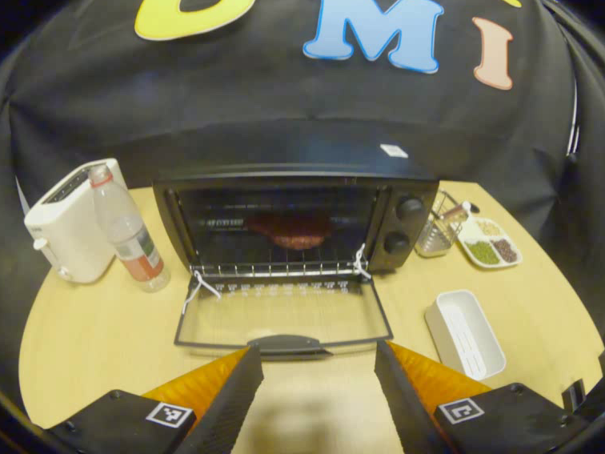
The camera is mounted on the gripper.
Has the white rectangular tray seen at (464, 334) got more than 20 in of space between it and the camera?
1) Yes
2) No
2
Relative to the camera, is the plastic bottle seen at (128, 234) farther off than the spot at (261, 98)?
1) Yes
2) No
2
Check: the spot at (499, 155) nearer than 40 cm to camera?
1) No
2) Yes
1
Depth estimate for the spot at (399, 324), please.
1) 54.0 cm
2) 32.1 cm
2
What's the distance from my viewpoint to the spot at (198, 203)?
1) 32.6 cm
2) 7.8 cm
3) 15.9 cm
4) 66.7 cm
1
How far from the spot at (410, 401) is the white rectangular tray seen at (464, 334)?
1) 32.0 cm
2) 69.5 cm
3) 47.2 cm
1
